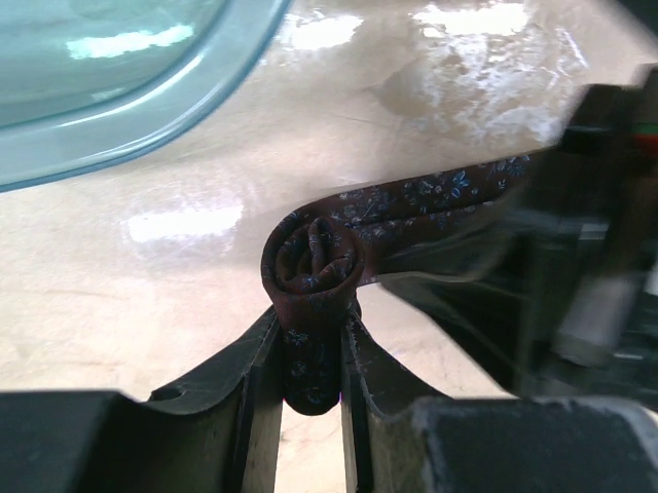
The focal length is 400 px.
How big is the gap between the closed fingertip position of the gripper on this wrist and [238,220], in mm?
74

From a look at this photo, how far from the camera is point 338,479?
274 mm

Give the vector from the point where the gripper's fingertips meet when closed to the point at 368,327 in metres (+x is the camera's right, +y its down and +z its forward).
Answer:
(0.027, 0.020, 0.081)

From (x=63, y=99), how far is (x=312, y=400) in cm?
16.1

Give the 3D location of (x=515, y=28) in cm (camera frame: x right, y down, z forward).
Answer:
(8.0, -9.9, 17.7)

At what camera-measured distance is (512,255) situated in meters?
0.099

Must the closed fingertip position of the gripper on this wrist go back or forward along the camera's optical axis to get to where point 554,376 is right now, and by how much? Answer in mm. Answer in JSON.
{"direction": "back", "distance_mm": 41}

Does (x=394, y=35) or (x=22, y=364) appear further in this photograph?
(x=22, y=364)

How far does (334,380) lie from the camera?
128 mm

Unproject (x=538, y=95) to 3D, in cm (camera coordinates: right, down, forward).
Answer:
(9.6, -7.4, 18.9)

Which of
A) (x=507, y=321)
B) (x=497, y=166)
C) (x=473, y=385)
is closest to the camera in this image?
(x=507, y=321)

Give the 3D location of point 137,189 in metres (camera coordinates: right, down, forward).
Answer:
(-0.093, -0.028, 0.186)

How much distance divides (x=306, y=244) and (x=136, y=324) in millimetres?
120

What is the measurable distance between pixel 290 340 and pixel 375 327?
11.7 cm

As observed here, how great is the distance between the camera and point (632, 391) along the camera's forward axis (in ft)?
0.279

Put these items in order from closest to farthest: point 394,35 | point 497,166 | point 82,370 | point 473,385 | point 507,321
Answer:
point 507,321
point 394,35
point 497,166
point 82,370
point 473,385

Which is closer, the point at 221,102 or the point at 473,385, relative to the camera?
the point at 221,102

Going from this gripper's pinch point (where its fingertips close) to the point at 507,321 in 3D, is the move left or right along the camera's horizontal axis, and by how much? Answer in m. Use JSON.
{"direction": "right", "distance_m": 0.070}

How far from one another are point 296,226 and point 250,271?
0.053 meters

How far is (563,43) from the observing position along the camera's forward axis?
0.181 metres

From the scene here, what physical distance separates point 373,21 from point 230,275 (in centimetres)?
13.7

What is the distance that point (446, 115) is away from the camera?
188mm

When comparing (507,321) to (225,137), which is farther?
(225,137)

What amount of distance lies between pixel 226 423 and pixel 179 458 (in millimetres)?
11

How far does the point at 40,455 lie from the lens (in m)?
0.031

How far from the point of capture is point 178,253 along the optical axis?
7.87 inches

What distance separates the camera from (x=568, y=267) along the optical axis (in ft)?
0.275
